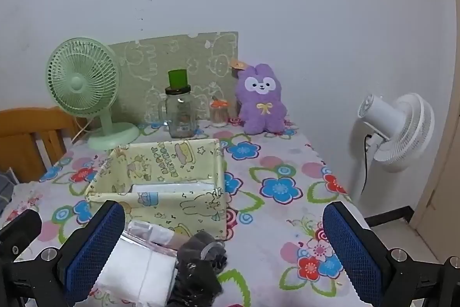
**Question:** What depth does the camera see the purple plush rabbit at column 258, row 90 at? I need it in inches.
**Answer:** The purple plush rabbit at column 258, row 90 sits about 26.3 in away.

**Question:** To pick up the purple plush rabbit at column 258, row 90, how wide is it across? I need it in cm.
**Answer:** 11.8 cm wide.

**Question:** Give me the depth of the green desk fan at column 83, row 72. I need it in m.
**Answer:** I'd say 0.497 m.

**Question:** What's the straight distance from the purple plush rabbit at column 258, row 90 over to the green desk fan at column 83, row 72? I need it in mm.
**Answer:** 472 mm or so.

